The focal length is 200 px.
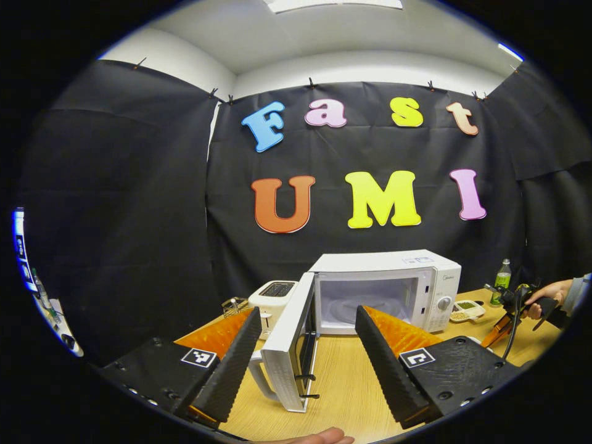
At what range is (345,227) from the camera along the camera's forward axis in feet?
2.80

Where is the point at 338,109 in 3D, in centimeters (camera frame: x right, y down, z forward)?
(21.5, -69.5, 89.0)

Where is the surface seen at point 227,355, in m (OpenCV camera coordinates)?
(-0.037, 0.076, 0.074)

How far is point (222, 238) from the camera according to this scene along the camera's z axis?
38.15 inches

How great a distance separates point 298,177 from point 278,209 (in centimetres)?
19.5

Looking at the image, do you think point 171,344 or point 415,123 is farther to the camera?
point 415,123

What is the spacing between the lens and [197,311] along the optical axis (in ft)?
2.76

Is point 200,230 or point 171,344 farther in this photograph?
point 200,230

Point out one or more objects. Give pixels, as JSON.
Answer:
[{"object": "microwave", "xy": [385, 287]}]

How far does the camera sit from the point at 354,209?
84.8 centimetres

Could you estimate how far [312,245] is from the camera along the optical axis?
2.889ft

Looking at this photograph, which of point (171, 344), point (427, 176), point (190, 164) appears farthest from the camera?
point (190, 164)

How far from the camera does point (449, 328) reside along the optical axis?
371mm

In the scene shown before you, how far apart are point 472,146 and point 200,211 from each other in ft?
4.89

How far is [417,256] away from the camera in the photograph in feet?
1.66

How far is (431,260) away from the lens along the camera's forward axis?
0.44 metres

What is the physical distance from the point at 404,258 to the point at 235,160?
948mm

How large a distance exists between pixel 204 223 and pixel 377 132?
1027 mm
